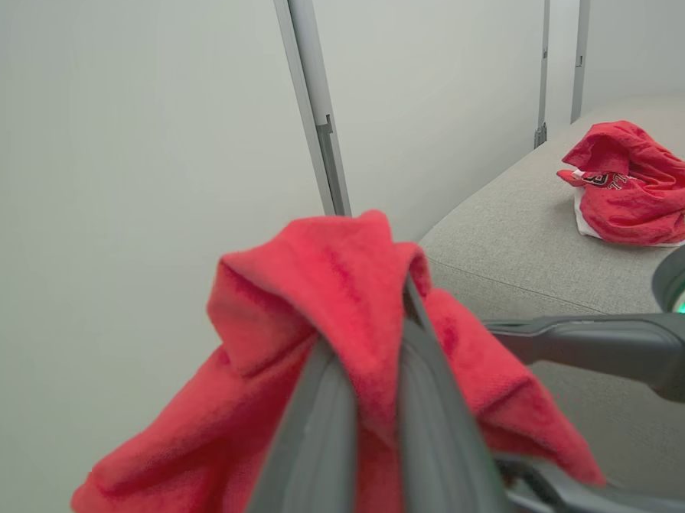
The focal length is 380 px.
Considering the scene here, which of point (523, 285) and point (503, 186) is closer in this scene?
point (523, 285)

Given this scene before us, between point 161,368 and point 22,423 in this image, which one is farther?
point 161,368

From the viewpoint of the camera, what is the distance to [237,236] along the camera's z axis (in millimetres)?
604

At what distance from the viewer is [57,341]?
472 mm

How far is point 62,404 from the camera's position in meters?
0.49

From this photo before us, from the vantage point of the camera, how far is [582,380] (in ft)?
1.20

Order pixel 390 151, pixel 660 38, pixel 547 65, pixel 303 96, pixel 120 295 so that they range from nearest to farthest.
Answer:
1. pixel 120 295
2. pixel 303 96
3. pixel 390 151
4. pixel 660 38
5. pixel 547 65

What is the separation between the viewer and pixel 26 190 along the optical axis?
0.42 meters

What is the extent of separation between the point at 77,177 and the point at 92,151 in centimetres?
3.4

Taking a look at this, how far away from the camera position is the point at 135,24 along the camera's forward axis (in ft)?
1.46

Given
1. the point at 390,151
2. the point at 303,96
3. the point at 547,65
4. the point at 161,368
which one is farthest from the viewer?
the point at 547,65

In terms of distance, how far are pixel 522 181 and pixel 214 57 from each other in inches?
19.73

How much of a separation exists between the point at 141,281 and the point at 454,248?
0.42 m

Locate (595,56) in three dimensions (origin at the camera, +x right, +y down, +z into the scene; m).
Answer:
(0.927, -0.740, 1.242)

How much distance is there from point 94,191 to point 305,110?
1.099ft

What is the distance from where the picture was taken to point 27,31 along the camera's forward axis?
38.5 centimetres

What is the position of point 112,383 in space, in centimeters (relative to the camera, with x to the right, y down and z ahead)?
(-30.3, 16.8, 52.5)

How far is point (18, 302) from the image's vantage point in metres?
0.44

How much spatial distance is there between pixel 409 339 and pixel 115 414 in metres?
0.60

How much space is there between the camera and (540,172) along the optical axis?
610 millimetres

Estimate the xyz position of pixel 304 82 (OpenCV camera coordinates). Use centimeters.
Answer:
(-6.4, -29.0, 62.5)

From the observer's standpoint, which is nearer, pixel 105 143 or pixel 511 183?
pixel 105 143

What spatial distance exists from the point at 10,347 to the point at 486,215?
1.997ft
